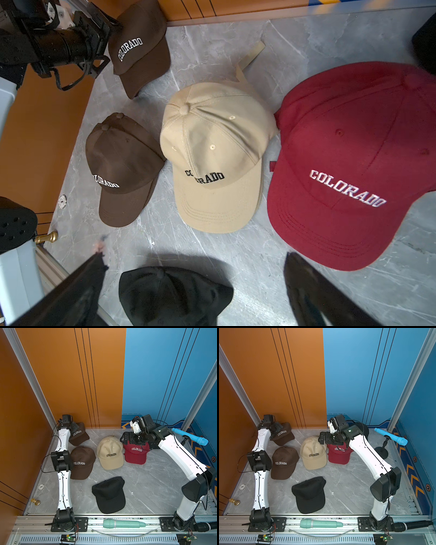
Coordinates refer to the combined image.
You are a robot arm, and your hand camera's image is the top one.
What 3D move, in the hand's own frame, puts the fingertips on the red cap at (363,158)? I'd say 6.9 inches right, 0.1 inches up and 4.4 inches forward.
